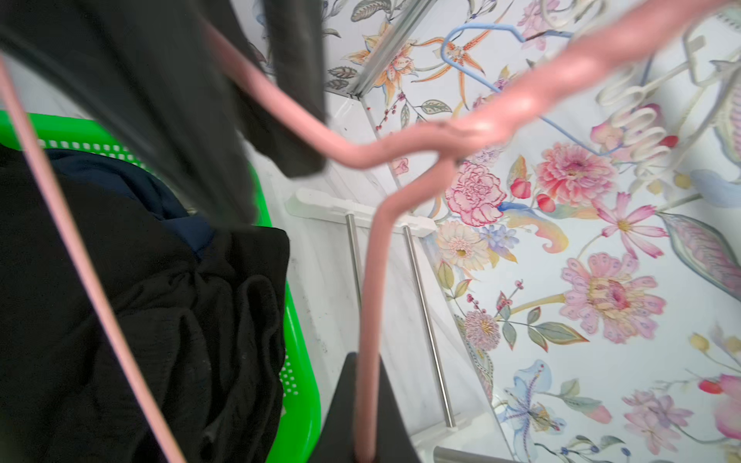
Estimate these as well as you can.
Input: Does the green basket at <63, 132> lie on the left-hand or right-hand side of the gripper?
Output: Should be left.
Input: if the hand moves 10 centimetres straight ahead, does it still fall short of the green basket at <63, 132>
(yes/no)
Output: Yes
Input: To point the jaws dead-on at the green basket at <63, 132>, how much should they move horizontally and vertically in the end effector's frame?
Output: It's 28.6 centimetres to the left and 4.9 centimetres up in the gripper's frame.
